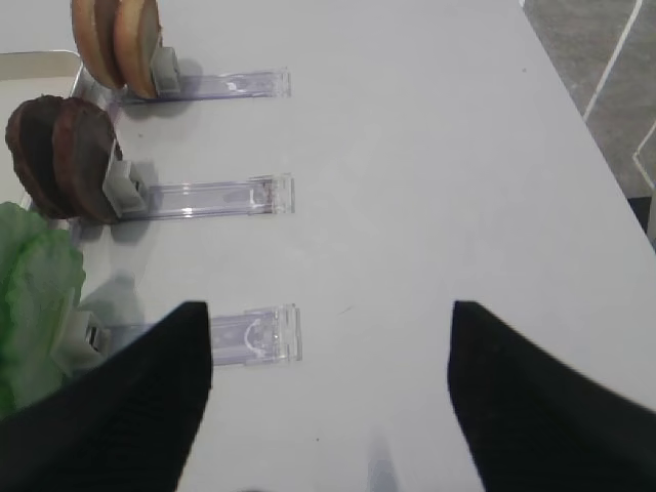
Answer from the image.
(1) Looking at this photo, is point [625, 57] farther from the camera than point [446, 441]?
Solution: Yes.
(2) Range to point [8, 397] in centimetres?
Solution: 24.6 cm.
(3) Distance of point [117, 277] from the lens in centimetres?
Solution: 37.4 cm.
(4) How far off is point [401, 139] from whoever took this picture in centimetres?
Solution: 45.2 cm.
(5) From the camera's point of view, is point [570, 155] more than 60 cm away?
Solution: No.
